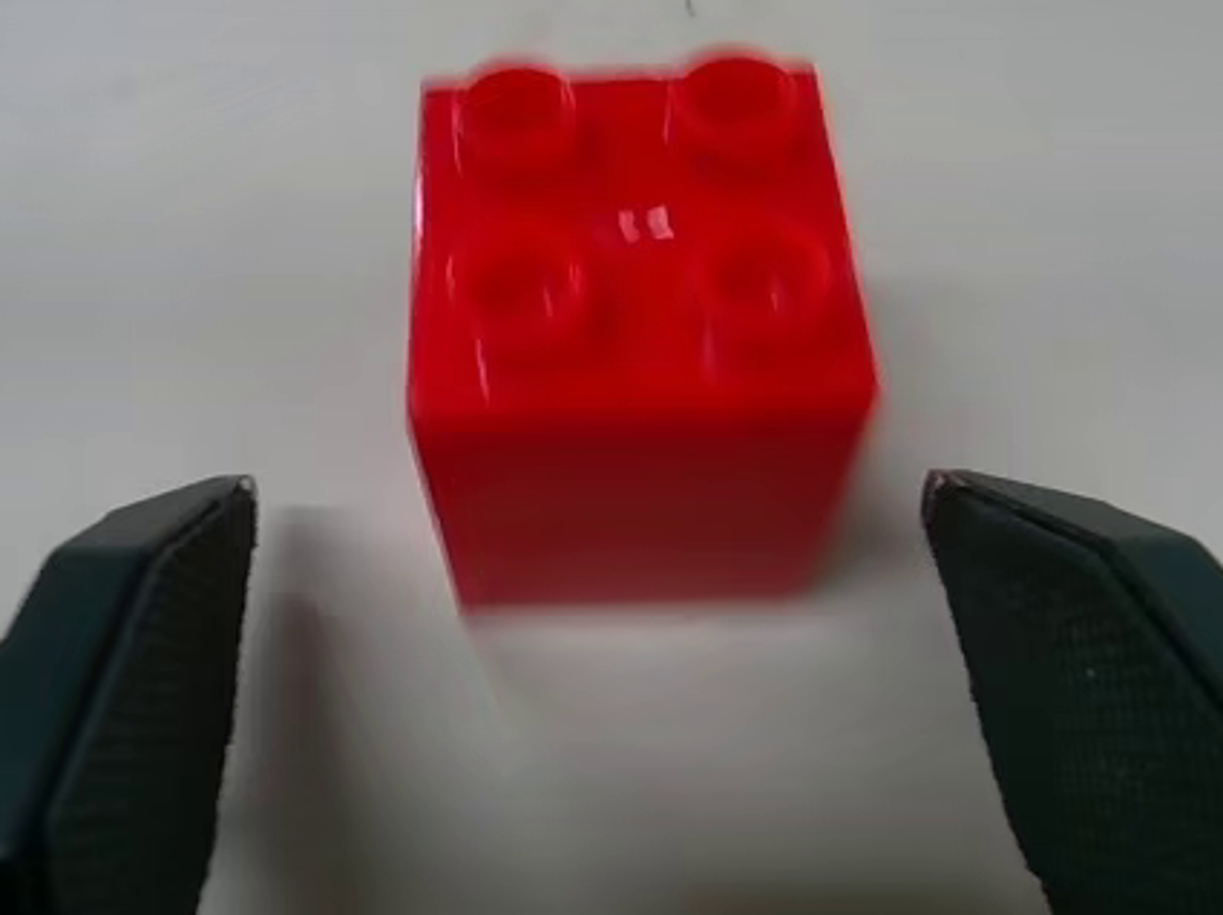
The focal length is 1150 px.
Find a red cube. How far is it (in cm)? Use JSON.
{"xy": [643, 346], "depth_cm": 8.0}
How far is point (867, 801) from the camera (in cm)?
9.2
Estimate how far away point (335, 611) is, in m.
0.10
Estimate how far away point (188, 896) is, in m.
0.08
